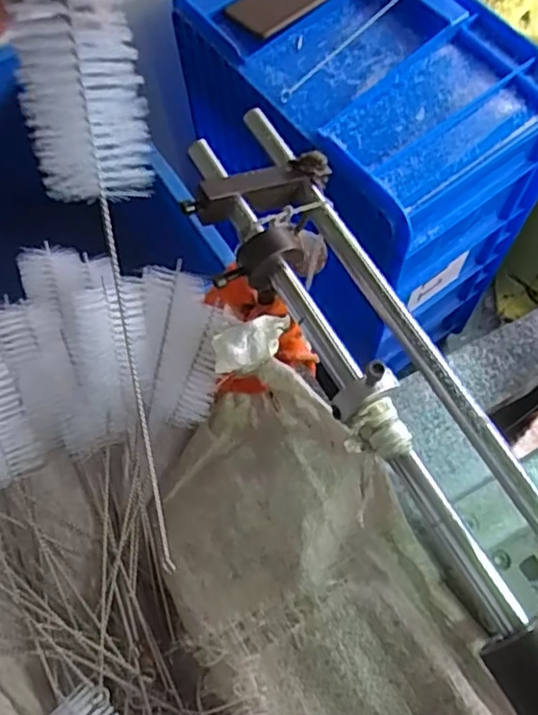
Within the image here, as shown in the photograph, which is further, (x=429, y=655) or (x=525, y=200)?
(x=525, y=200)

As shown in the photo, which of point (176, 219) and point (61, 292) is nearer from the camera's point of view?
point (61, 292)

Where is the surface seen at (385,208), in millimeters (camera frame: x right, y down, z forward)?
(115, -147, 633)

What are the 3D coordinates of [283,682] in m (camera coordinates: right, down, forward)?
(0.009, 0.200, 0.397)

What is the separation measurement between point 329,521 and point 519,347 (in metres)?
0.217

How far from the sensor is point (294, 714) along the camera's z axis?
0.390m

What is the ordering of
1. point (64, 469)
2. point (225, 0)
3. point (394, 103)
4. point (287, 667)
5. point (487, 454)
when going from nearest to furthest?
point (487, 454), point (287, 667), point (64, 469), point (394, 103), point (225, 0)

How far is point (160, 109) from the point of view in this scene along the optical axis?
3.849ft

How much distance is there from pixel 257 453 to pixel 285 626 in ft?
0.358

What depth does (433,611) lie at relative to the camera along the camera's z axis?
414 mm

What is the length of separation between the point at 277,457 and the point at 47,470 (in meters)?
0.157

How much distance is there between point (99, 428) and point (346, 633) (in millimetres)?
201

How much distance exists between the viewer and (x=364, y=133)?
66.4cm

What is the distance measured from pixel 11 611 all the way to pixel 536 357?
417mm

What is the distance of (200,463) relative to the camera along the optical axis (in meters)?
0.436

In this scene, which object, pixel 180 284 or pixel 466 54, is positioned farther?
pixel 466 54

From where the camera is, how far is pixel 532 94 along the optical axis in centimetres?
67.5

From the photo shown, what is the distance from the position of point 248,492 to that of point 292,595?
2.73 inches

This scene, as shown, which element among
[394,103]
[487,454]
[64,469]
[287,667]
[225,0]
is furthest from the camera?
[225,0]

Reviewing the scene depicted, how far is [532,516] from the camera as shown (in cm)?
34.4

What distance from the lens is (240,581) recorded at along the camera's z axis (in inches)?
16.59

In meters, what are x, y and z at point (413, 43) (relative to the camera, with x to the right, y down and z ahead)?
(0.158, -0.344, 0.705)

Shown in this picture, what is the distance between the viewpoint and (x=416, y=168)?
2.113 feet
